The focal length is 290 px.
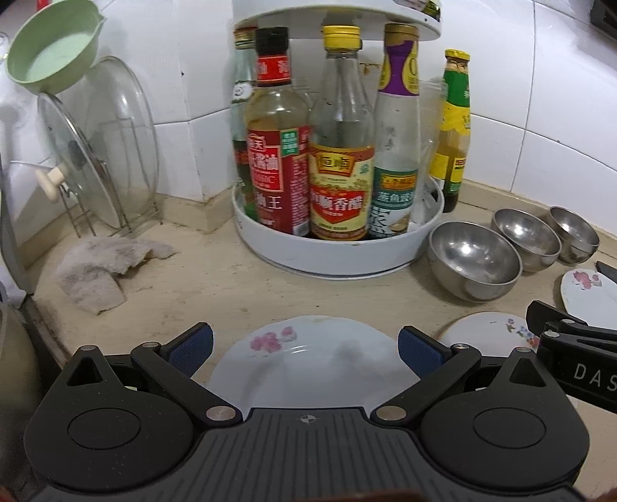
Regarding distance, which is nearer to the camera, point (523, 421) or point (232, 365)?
point (523, 421)

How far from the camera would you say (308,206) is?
1.013 feet

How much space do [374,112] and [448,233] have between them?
168mm

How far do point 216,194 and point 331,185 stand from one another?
235 mm

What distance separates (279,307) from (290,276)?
5.0 centimetres

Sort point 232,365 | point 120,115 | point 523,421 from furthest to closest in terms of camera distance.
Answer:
point 120,115
point 232,365
point 523,421

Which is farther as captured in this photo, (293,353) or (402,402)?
(293,353)

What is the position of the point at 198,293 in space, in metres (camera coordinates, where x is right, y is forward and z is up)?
(-0.127, 0.320, -0.037)

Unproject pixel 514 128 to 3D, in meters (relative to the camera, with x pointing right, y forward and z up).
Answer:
(0.355, 0.361, 0.228)

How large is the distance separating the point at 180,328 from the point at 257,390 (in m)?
0.117

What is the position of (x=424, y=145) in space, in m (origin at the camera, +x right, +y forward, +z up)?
(0.151, 0.331, 0.150)

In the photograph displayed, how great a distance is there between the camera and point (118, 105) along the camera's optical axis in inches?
11.22

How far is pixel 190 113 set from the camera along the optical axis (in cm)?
32.7

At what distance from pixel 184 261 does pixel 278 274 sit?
0.135 metres

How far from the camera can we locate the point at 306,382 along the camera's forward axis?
225 millimetres

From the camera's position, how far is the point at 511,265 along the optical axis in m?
0.272

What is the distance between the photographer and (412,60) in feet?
0.688

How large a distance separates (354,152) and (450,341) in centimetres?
19.3

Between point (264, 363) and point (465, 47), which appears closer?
point (264, 363)

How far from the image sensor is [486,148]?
41.0 cm

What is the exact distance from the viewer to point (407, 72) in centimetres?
21.7

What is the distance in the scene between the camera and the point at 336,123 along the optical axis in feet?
0.738

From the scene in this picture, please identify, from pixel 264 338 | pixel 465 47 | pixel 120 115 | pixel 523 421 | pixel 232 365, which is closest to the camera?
pixel 523 421
